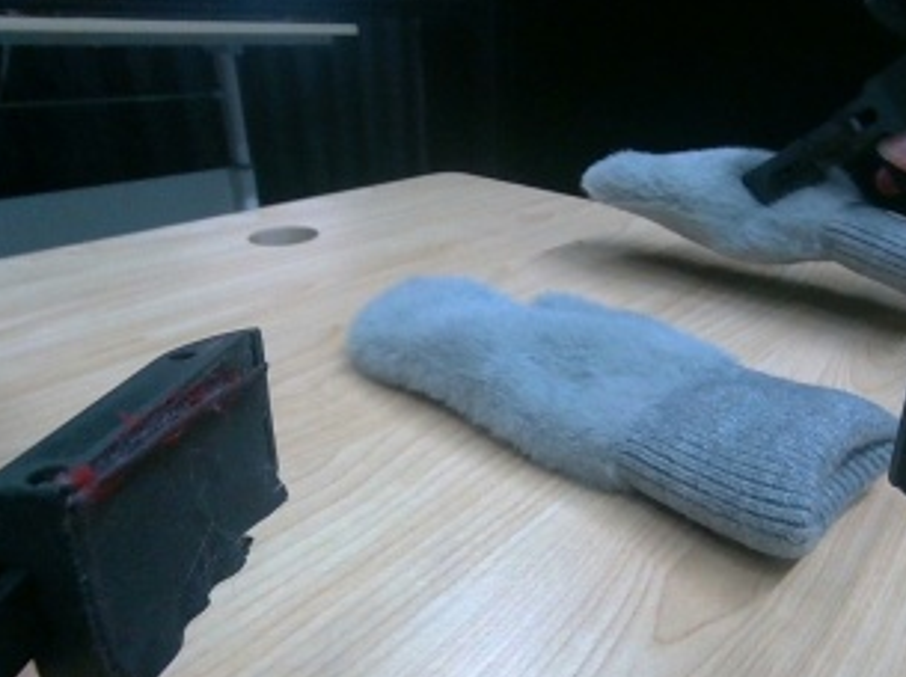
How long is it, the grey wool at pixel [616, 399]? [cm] 21.0 cm
